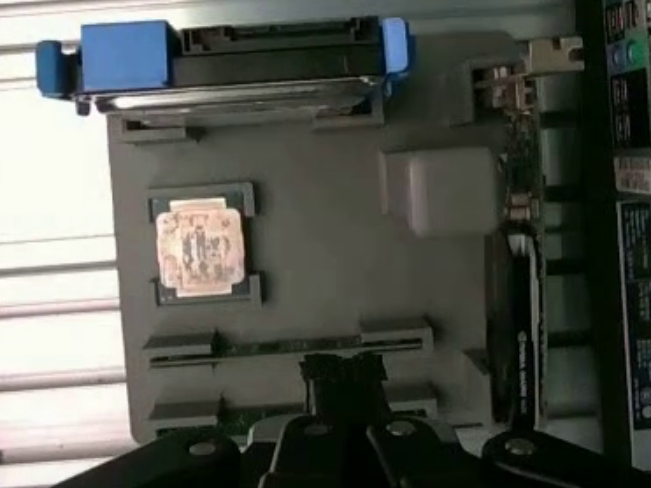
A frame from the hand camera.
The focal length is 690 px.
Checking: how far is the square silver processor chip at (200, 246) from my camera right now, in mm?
350
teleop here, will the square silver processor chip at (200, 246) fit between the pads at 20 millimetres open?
no
